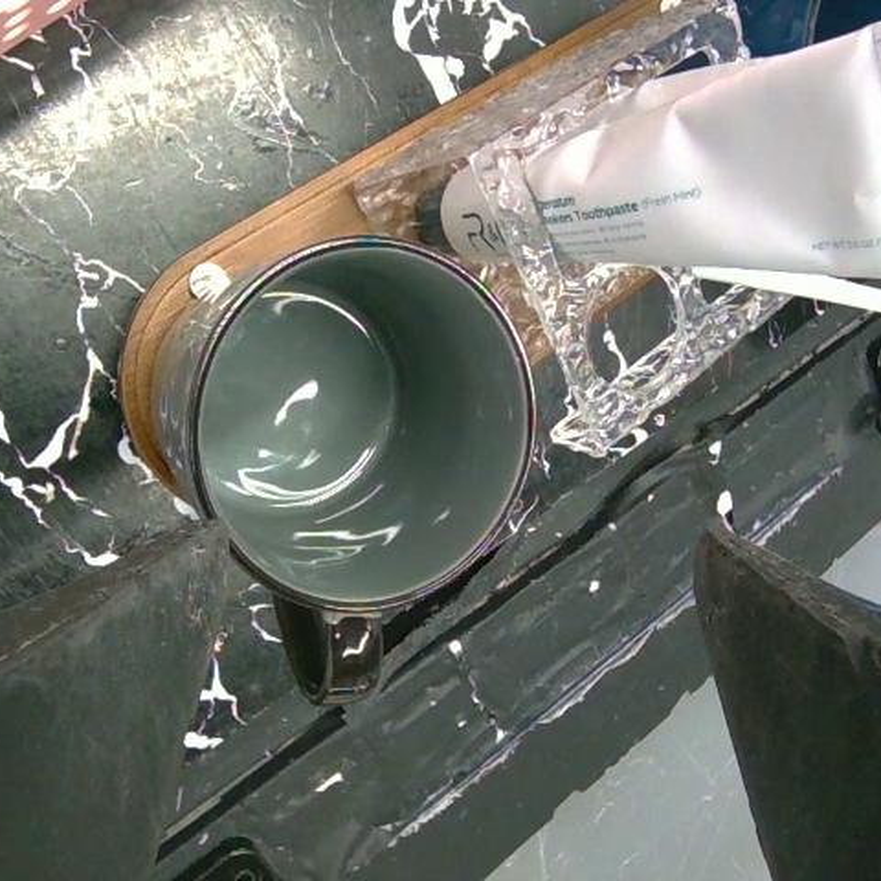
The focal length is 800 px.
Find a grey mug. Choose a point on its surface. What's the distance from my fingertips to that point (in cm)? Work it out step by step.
Where the fingertips would meet: at (457, 542), depth ~ 14.9 cm
Grey mug: at (345, 380), depth ~ 26.8 cm
Forward = object depth - fingertip depth = 26.8 - 14.9 = 11.9 cm
Right of the fingertips ~ -4.0 cm
Down from the fingertips ~ -4.0 cm
Total distance = sqrt(forward**2 + right**2 + down**2) = sqrt(11.9**2 + (-4.0)**2 + (-4.0)**2) = 13.2 cm
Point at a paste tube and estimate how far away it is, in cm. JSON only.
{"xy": [762, 166], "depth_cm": 15.9}
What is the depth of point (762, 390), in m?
0.43
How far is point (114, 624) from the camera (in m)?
0.10
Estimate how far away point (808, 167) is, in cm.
15.2
